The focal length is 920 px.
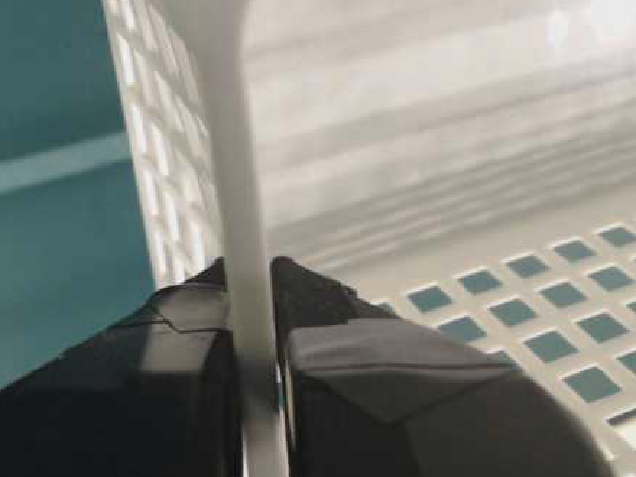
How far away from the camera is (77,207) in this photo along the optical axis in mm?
402

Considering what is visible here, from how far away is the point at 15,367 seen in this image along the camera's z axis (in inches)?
16.72

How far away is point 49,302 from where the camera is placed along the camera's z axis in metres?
0.417

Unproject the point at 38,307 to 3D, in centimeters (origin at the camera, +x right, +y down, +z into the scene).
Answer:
(-12.8, 3.1, 41.6)

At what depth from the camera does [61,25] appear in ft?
1.214

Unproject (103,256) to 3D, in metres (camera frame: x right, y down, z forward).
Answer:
(-0.097, 0.008, 0.413)

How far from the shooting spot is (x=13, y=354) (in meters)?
0.422

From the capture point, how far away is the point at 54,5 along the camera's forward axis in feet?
1.199

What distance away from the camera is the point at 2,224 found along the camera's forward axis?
39.6 cm

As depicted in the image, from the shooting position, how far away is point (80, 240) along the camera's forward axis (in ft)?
1.340

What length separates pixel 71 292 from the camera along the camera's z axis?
417 mm
